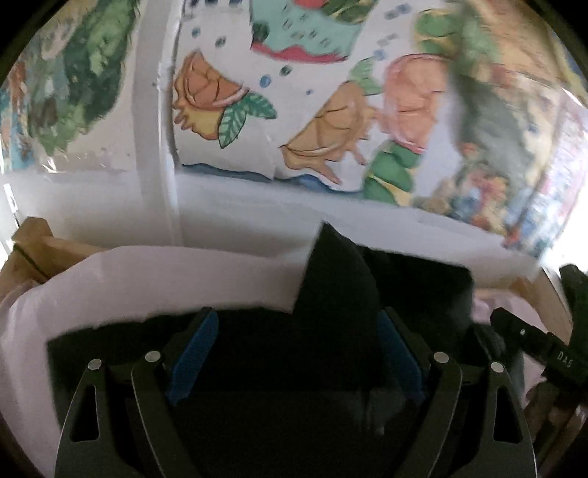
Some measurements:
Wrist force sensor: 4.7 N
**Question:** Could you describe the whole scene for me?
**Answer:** Black cloth, which looks like clothing, lies bunched up on a pale pinkish sheet with pieces of wood at the sides. Behind it is a white surface with colorful cartoon-like pictures, including orange creatures and green leaves. Two dark gripper arms with blue tips reach in from the bottom, and part of another dark mechanical device shows at the right edge.

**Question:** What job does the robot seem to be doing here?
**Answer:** Handling or folding dark clothing

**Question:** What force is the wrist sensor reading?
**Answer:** The wrist sensor reads 4.7 N.

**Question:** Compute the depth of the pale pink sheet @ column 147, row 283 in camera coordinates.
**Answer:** 17.2 centimeters.

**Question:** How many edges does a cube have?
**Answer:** A cube has 12 edges.

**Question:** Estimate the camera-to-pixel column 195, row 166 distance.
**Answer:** 20.1 centimeters.

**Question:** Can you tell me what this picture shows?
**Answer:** A gripper with two blue-tipped fingers is held over a heap of black fabric on a pale pink surface, with colorful illustrated prints behind it.

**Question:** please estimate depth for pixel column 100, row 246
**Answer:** 27.0 centimeters.

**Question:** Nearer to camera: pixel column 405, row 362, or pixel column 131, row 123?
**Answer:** Pixel column 405, row 362.

